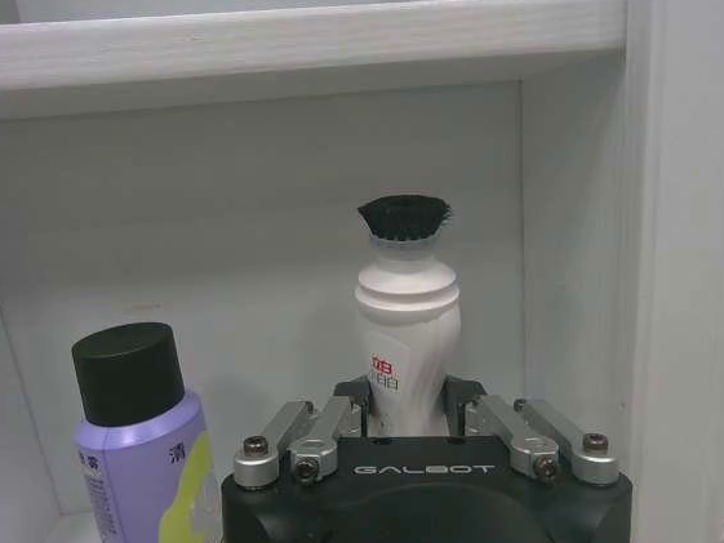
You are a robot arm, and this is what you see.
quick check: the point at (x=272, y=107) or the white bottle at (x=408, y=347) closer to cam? The white bottle at (x=408, y=347), it seems.
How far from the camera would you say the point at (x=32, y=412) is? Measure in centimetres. Roughly 26.0 cm.
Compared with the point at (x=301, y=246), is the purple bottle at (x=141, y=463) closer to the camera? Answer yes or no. Yes
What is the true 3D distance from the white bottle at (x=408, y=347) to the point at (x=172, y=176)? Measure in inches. Close to 5.4 in.
